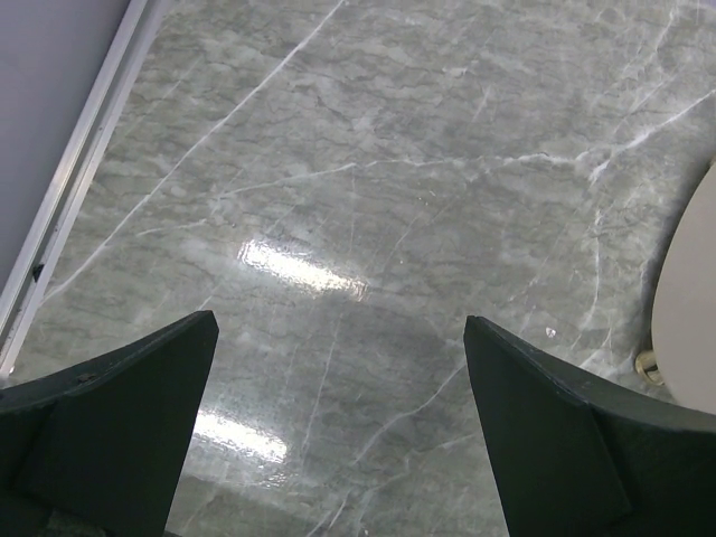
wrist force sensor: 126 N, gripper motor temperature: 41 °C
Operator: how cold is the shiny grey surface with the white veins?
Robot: i can't tell its temperature from a photo.
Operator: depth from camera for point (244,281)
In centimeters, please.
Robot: About 28.8 cm.
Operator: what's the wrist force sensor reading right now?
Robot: 126 N
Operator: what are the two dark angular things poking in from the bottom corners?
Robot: the gripper's fingers
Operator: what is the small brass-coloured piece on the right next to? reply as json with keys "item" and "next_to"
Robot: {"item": "small brass-coloured piece", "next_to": "pale rounded object"}
